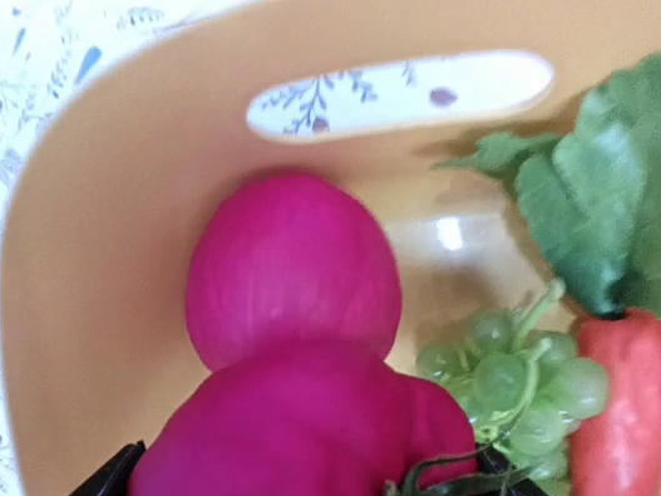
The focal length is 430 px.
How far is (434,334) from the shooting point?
6.79 inches

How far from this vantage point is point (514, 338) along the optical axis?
0.13m

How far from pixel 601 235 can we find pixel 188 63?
12.6 centimetres

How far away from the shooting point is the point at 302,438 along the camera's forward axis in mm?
65

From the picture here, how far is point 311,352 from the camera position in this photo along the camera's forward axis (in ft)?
0.27

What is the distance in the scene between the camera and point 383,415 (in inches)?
2.88

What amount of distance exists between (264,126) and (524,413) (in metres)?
0.12

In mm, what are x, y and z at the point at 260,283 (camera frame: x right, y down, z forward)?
(-19, 9, 114)

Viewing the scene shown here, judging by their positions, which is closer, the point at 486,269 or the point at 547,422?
the point at 547,422

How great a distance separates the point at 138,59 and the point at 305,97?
1.71 inches

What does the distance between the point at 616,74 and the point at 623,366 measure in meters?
0.09

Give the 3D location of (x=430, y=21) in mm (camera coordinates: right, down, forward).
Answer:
(21, -46, 78)

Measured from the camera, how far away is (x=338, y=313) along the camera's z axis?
0.381ft

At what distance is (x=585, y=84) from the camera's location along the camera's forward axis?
0.09 meters

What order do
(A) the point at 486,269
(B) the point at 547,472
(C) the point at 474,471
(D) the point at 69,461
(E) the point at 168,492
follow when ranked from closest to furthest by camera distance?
(E) the point at 168,492, (C) the point at 474,471, (D) the point at 69,461, (B) the point at 547,472, (A) the point at 486,269

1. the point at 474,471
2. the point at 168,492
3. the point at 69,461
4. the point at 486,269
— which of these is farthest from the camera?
the point at 486,269

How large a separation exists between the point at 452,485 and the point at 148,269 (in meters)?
0.12

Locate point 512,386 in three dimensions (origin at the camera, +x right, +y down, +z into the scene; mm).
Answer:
(56, 42, 119)

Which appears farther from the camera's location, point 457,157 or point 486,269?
point 486,269

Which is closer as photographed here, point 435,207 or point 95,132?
point 95,132

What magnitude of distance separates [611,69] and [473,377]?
103 mm

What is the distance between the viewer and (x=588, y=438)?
0.402ft

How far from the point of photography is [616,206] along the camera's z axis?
108mm
